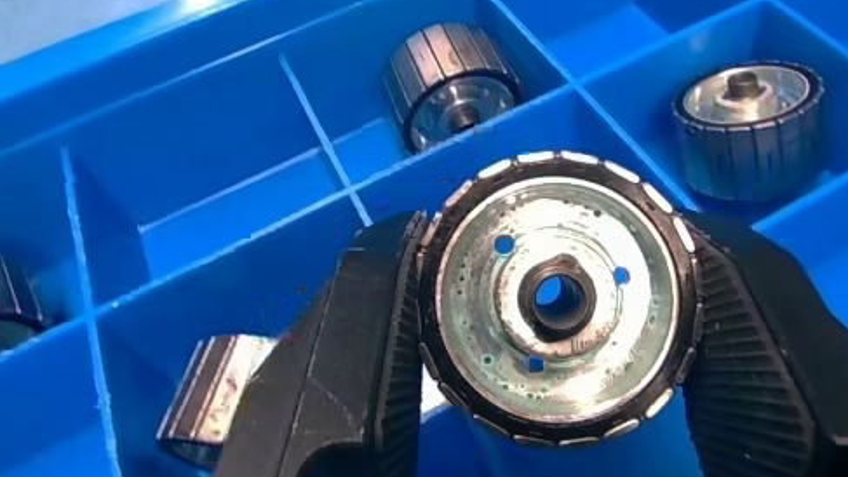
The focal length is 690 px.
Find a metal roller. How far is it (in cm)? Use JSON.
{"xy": [448, 77], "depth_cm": 16.1}
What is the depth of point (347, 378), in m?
0.065
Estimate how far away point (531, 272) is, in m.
0.086
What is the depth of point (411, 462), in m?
0.075
